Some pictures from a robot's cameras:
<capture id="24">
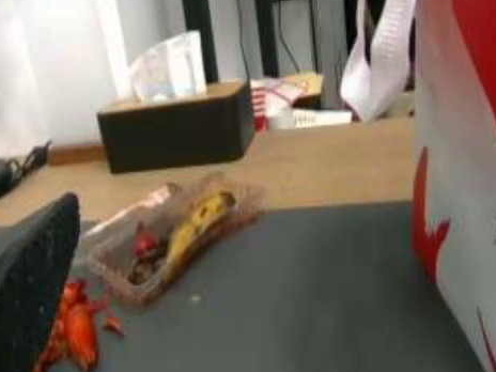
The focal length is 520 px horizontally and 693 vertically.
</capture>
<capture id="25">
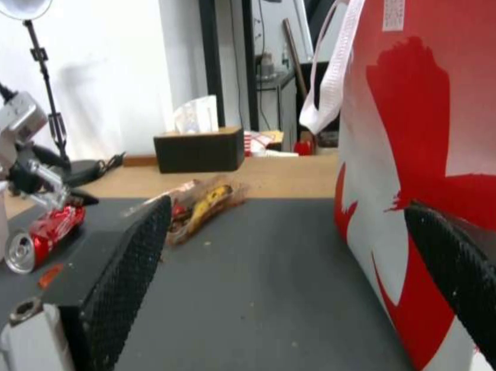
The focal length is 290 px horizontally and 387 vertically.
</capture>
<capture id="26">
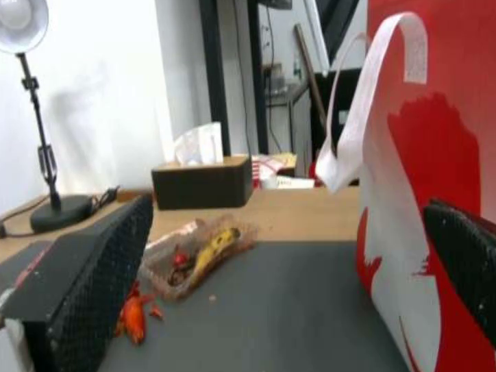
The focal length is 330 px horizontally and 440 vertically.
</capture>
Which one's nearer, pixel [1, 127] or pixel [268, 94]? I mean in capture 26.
pixel [1, 127]

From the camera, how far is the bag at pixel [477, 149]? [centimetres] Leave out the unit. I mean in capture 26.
17.5

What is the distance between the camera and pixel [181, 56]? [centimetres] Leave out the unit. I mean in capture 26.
95.1

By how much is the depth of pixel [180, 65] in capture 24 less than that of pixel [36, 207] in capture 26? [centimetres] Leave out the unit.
17.3

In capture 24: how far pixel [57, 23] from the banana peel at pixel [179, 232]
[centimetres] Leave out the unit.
46.5

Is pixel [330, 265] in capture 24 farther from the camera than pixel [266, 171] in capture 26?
No

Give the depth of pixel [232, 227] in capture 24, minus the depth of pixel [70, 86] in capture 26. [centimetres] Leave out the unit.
-35.7

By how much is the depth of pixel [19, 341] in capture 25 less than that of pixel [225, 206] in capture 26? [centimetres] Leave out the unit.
71.3

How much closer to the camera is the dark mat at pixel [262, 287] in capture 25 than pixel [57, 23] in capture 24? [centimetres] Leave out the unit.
48.1

